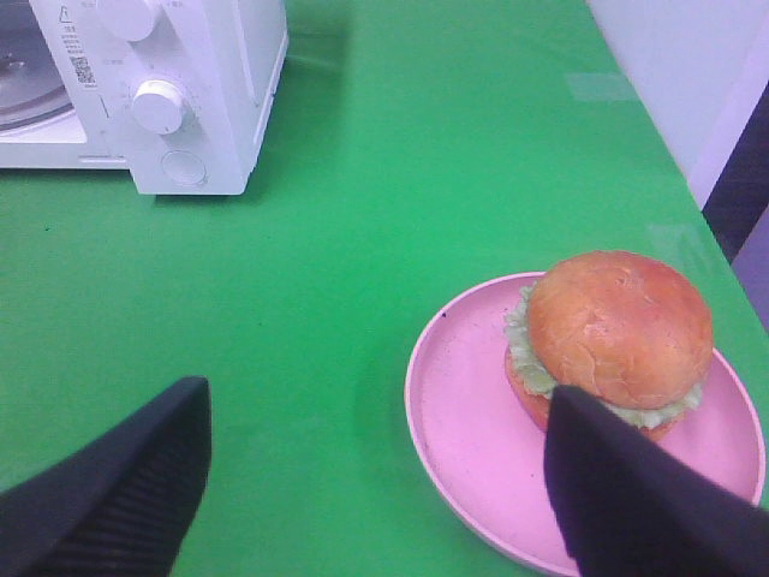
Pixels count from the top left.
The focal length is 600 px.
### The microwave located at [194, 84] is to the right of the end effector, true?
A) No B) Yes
A

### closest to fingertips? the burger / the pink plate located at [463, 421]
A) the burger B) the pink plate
A

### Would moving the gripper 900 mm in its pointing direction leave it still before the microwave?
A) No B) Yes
A

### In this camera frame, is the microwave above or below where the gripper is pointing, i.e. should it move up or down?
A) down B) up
B

